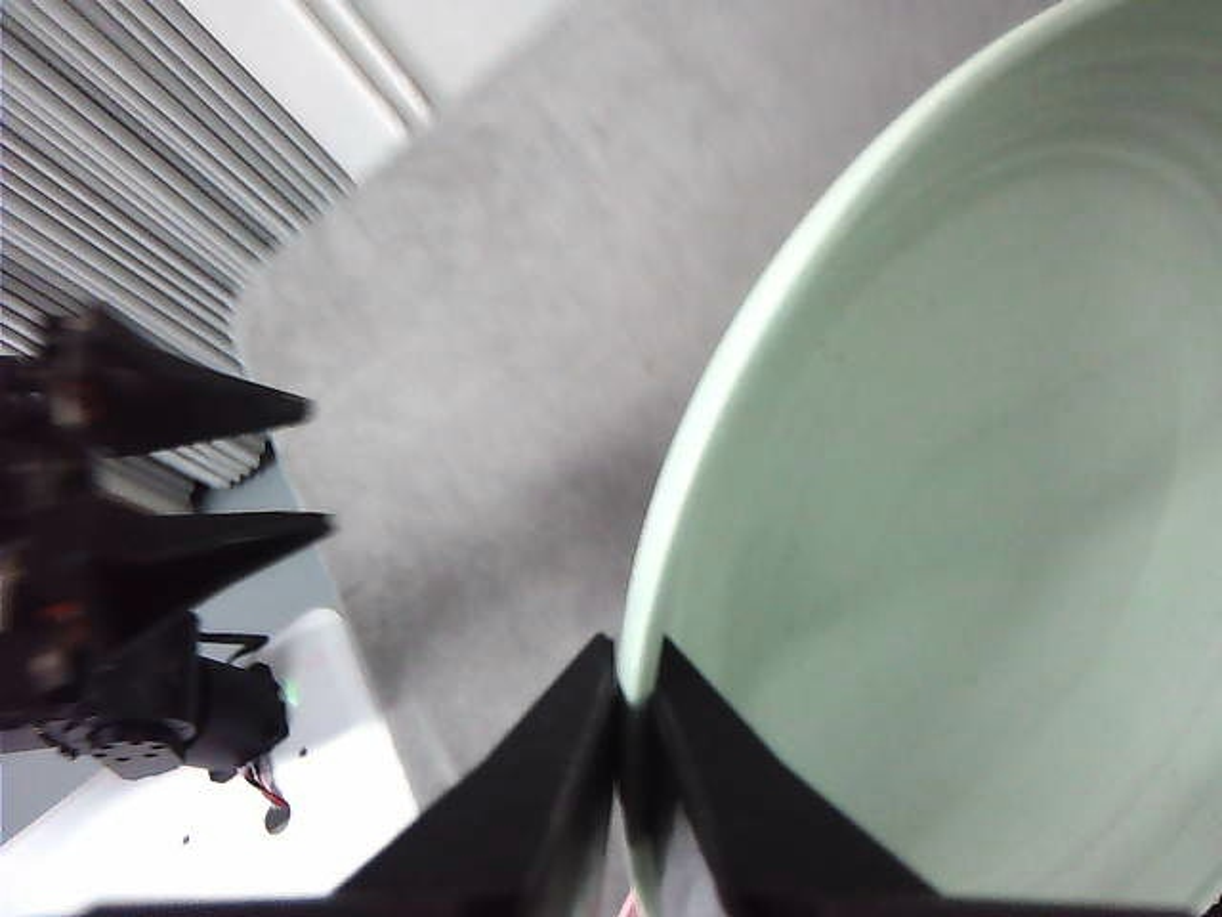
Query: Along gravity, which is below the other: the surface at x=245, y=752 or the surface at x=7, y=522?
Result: surface at x=245, y=752
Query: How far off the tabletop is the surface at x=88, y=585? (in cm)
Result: 27.0
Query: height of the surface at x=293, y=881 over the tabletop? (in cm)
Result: 0.0
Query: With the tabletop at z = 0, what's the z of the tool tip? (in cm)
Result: 32.5
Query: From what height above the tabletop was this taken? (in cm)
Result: 44.0
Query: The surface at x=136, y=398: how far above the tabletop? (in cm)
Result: 27.1
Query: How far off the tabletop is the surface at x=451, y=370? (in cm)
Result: 0.0
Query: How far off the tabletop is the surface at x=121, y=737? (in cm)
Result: 11.6
